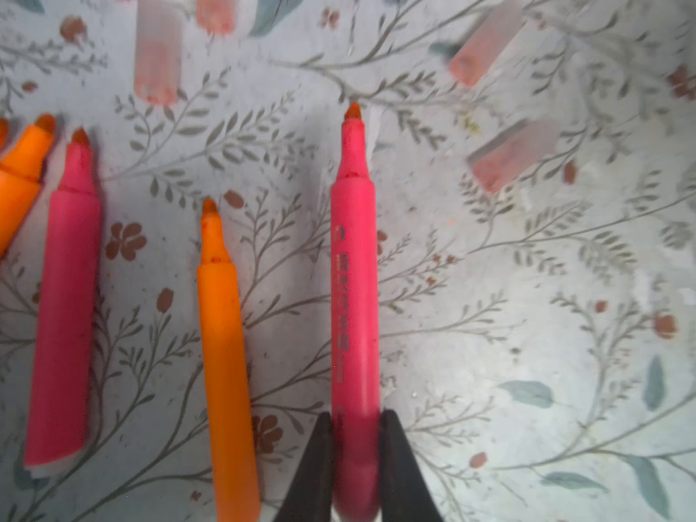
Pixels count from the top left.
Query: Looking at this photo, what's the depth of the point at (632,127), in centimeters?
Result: 14.1 centimeters
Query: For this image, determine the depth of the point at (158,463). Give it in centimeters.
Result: 12.0 centimeters
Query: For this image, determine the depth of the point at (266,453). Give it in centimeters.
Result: 12.2 centimeters
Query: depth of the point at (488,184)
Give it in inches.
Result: 5.3 inches
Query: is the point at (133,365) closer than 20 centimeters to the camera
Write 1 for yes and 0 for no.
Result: 1
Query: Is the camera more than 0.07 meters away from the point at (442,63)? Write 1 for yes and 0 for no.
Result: 1
